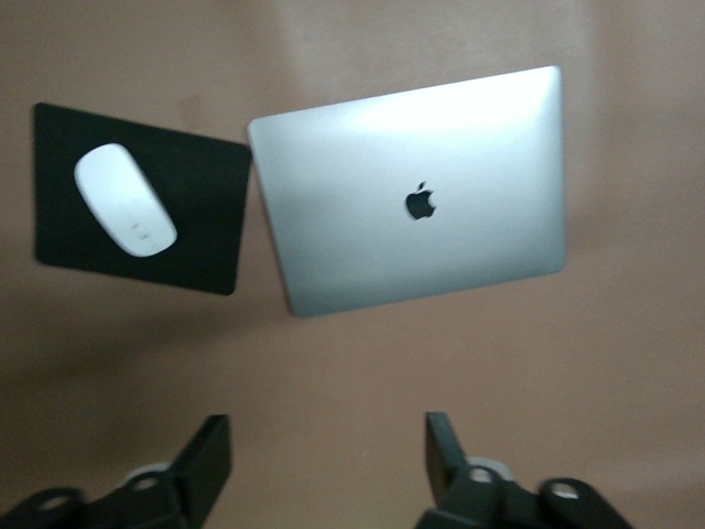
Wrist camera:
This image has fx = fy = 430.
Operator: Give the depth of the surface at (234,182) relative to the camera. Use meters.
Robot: Close to 0.427 m.
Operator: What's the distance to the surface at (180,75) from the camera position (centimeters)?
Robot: Roughly 39.5 cm from the viewpoint.
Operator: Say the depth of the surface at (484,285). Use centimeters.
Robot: The camera is 47.4 cm from the surface at (484,285).
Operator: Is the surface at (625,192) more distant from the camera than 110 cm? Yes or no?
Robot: no
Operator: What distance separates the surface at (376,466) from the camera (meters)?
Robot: The camera is 0.544 m from the surface at (376,466).
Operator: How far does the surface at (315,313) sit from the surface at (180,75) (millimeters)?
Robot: Roughly 270 mm in a straight line.
